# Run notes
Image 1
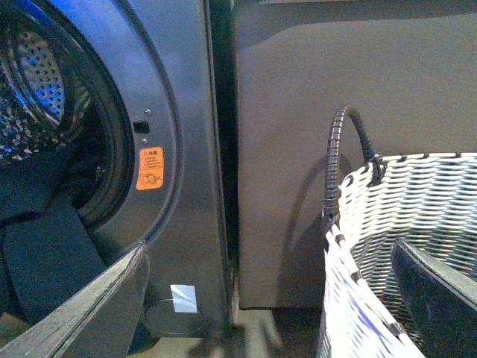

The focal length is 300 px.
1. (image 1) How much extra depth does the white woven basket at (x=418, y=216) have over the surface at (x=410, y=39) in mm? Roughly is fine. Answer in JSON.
{"value_mm": 113}
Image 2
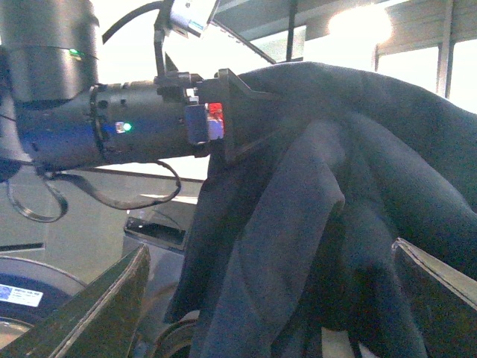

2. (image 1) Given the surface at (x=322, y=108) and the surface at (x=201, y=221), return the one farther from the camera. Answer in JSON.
{"value": "surface at (x=201, y=221)"}
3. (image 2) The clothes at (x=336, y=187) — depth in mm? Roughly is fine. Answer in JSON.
{"value_mm": 150}
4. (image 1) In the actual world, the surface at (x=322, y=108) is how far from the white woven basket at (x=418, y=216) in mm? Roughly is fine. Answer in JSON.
{"value_mm": 223}
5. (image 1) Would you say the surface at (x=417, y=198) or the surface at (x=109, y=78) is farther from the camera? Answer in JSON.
{"value": "surface at (x=417, y=198)"}
